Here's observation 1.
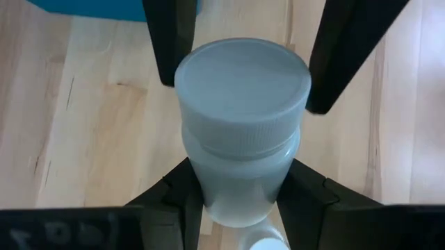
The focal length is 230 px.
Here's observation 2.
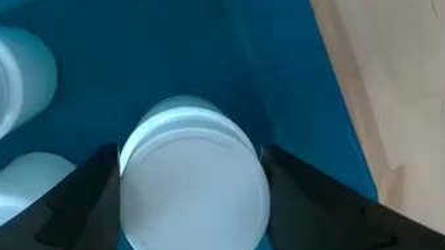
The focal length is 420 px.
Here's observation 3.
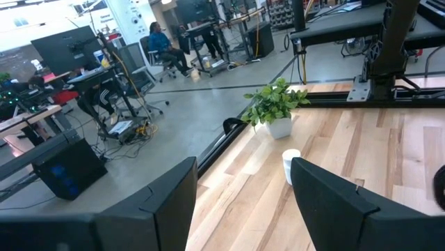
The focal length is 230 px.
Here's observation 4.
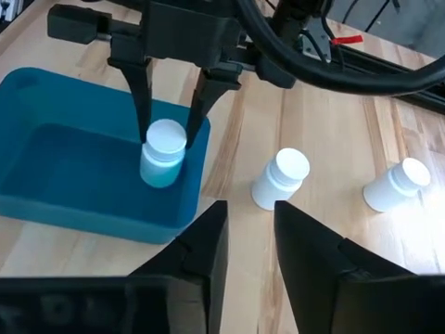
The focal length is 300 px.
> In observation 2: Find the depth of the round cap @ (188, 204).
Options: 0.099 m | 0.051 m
0.099 m
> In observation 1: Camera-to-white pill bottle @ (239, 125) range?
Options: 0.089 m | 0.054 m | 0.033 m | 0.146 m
0.054 m
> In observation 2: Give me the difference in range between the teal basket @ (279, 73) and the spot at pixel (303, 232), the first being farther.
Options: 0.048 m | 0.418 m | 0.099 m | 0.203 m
0.099 m
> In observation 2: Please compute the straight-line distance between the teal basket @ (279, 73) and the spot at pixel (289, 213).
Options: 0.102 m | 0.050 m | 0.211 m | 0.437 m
0.102 m
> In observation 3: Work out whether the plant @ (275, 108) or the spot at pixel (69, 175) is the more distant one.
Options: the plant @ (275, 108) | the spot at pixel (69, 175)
the spot at pixel (69, 175)
